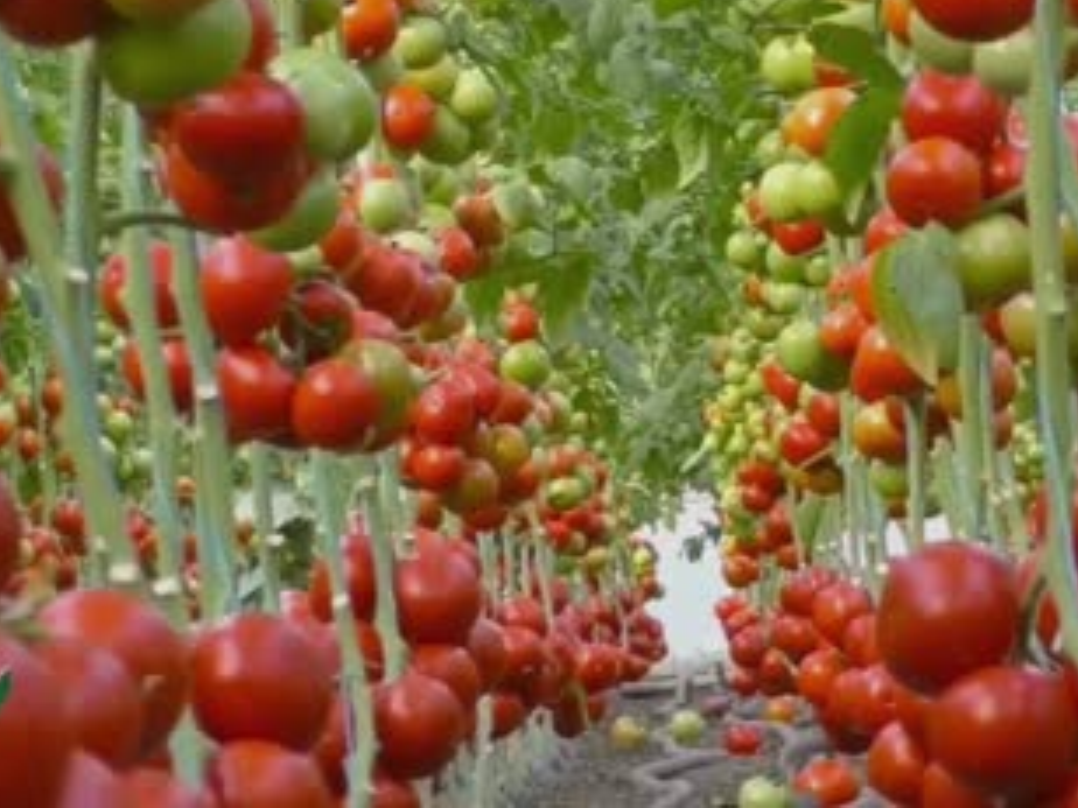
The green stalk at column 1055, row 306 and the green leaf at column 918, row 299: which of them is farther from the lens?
The green leaf is more distant.

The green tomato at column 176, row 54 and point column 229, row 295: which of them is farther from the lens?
Point column 229, row 295 is more distant.

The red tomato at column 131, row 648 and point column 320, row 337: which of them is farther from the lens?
Point column 320, row 337 is more distant.

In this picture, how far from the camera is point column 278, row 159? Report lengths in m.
Close to 1.703 metres.

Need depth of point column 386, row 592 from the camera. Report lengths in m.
It's 2.652 metres away.

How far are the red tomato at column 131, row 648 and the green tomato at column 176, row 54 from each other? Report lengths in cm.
It's about 26.2 centimetres.

